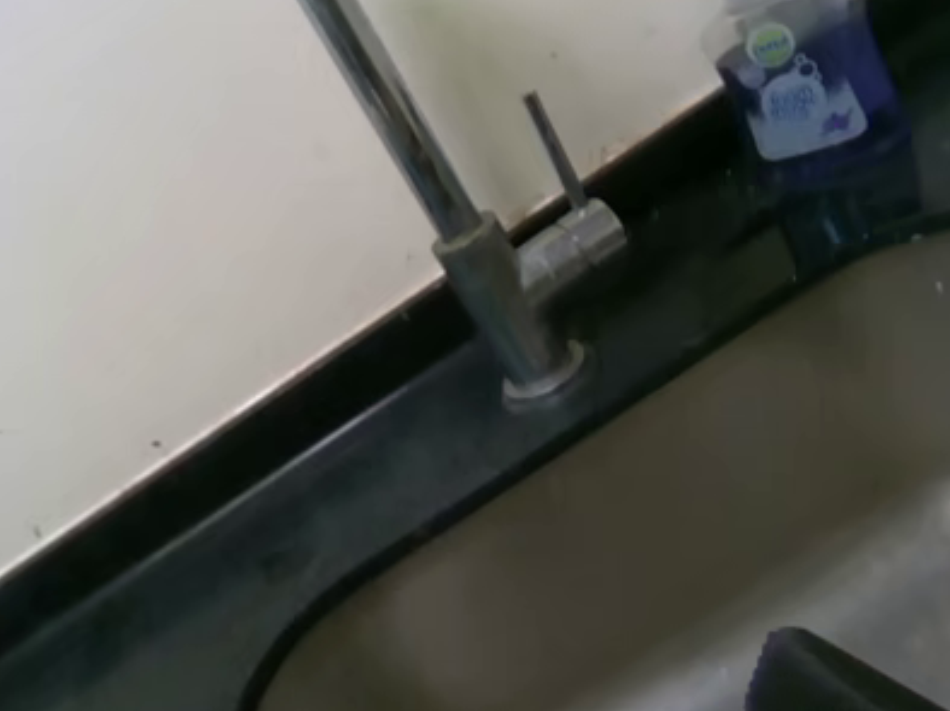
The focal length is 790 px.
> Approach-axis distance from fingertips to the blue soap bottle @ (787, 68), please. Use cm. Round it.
Approximately 37 centimeters.
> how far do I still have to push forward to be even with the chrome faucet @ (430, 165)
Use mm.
About 308 millimeters, forward only.
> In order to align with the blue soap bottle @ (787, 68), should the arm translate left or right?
For the blue soap bottle @ (787, 68), it's right.
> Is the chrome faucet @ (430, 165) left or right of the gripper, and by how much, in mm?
Just about 24 millimeters right.
